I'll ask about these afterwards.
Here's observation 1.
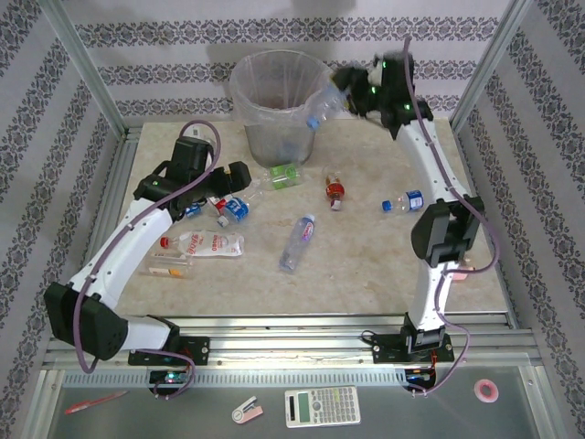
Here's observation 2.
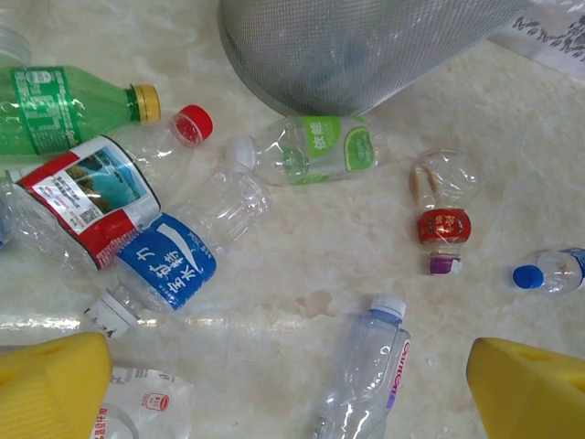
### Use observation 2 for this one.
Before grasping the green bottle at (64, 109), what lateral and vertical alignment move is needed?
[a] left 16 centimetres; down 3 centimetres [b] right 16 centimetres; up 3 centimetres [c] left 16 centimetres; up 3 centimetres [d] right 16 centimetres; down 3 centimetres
[c]

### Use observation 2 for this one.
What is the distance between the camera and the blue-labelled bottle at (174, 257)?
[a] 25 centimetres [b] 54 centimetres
[a]

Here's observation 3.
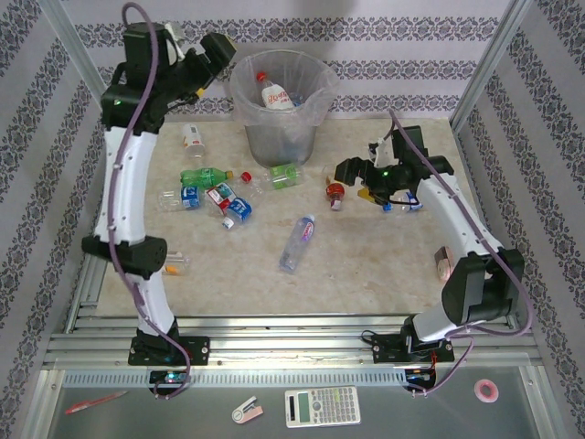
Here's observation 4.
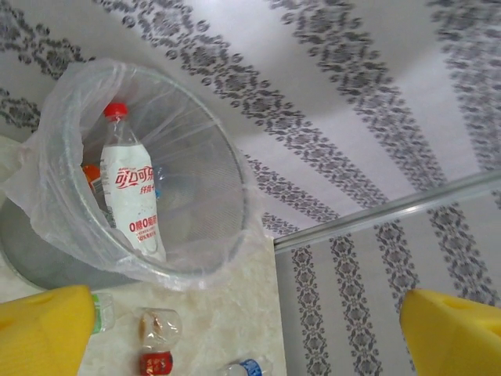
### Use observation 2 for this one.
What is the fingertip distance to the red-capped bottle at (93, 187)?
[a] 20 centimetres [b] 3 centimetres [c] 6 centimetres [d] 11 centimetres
[a]

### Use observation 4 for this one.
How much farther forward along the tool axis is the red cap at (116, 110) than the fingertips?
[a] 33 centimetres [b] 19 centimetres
[a]

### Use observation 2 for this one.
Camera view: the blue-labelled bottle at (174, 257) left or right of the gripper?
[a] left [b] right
[a]

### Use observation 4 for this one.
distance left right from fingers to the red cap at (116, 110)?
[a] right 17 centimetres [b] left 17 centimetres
[b]

